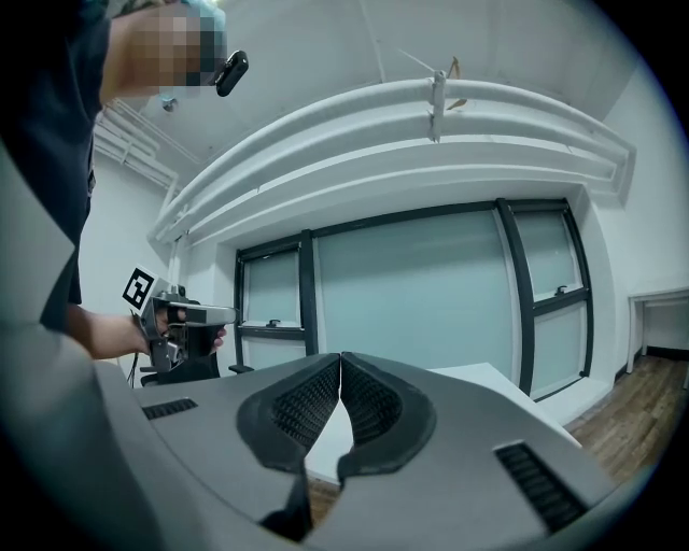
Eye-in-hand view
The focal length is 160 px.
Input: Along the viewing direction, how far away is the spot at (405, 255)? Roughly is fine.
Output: about 49 inches
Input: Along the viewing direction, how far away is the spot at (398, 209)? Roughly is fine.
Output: about 48 inches
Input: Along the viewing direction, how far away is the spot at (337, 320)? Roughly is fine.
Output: about 53 inches
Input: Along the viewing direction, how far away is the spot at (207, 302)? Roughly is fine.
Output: about 55 inches
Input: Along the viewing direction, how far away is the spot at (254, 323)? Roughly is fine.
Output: about 62 inches
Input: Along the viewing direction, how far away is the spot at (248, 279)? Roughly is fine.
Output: about 67 inches
